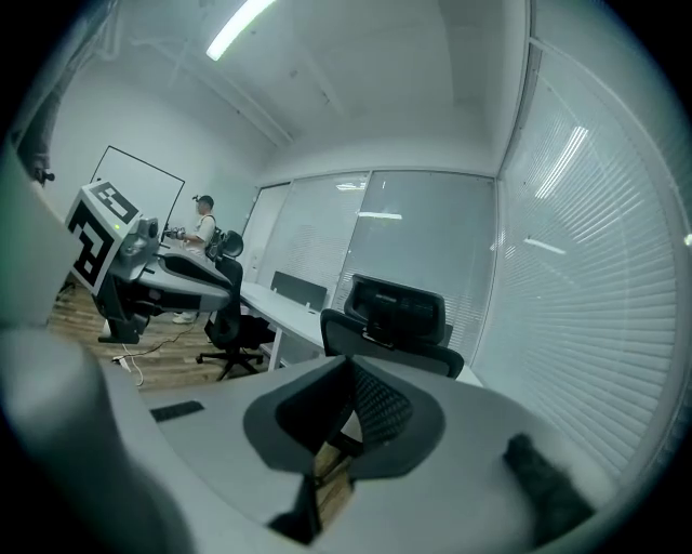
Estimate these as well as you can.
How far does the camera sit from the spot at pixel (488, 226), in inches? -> 43.6 in
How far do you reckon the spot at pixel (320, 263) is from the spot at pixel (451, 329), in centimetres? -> 135.2 cm
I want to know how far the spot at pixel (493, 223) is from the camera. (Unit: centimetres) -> 109.1 cm
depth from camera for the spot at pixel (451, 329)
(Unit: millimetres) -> 1091 mm
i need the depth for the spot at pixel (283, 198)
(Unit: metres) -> 2.252 m
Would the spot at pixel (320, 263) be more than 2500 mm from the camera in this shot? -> nope
